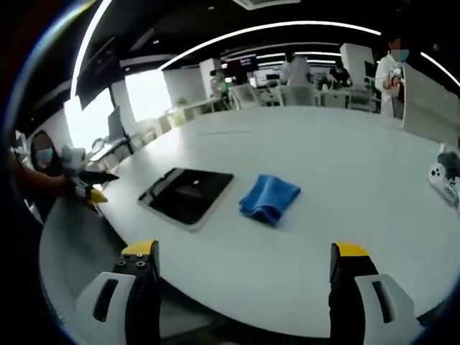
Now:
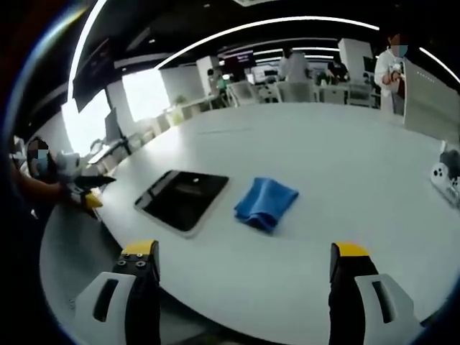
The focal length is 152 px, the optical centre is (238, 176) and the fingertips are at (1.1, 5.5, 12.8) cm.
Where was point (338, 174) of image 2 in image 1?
[338, 173]
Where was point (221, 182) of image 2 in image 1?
[225, 180]
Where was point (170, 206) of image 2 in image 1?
[175, 202]
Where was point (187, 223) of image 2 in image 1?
[192, 217]
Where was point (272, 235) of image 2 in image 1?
[276, 228]
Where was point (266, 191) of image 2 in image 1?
[270, 187]
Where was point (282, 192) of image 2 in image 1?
[285, 188]
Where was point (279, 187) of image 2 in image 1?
[282, 184]
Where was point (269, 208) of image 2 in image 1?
[274, 201]
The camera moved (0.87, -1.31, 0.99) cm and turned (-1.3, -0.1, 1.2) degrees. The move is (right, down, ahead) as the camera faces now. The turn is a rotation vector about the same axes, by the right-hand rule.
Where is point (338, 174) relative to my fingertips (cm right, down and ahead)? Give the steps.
Same point in image 1: (338, 173)
Lens distortion: too large to triangulate
Estimated depth: about 27.3 cm
Right of the camera: about 21.3 cm
Down from the camera: about -0.4 cm
Offset = (right, down, depth) - fingertips = (21.3, -0.4, 27.3) - (1.1, 5.5, 12.8) = (20.2, -5.9, 14.5) cm
Between the fingers? no
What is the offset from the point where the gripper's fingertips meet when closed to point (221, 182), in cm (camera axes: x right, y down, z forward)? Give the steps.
Same point in image 1: (225, 180)
Lens distortion: small
Corrected for the turn = (225, 180) rotated by (1.3, 0.1, -1.2) degrees = (225, 177)
Shift in y = 177 - 182 = -5 px, too small to triangulate
Estimated depth: about 32.7 cm
Right of the camera = (x - centre x) * depth / focal length = (221 - 238) * 32.7 / 152 = -3.7 cm
Down from the camera = (y - centre y) * depth / focal length = (182 - 176) * 32.7 / 152 = 1.3 cm
Offset = (right, down, depth) - fingertips = (-3.7, 1.3, 32.7) - (1.1, 5.5, 12.8) = (-4.8, -4.2, 19.9) cm
Between the fingers? no
